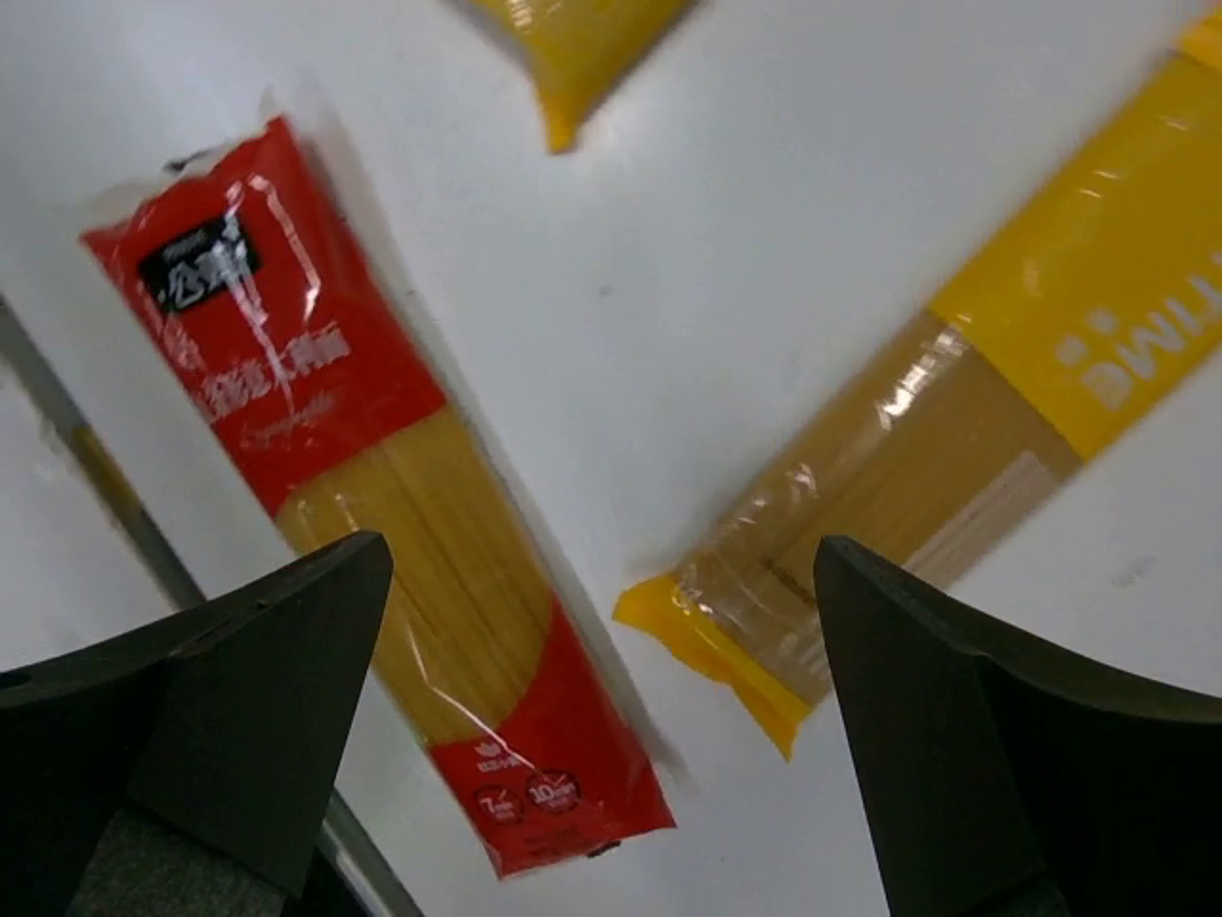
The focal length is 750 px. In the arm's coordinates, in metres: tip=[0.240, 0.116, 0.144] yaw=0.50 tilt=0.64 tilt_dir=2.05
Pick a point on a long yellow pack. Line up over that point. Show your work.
Long yellow pack: pixel (1083, 314)
Where the gripper would land: (609, 424)
Gap right in the picture ≈ 0.154 m
Gap up in the picture ≈ 0.042 m
Picture right, in the arm's axes = (cos(yaw), sin(yaw)) = (cos(0.50), sin(0.50)) = (0.878, 0.479)
Picture up, in the arm's axes = (-sin(yaw), cos(yaw)) = (-0.479, 0.878)
Move = gap right × picture right + gap up × picture up = 0.154 × (0.878, 0.479) + 0.042 × (-0.479, 0.878) = (0.115, 0.111) m
Target = tip + move = (0.240, 0.116) + (0.115, 0.111) = (0.355, 0.227) m
Distance to move = √(0.115² + 0.111²) = 0.160 m
Lined up before the move (within 0.02 m)? 0.160 ≥ 0.02, so no
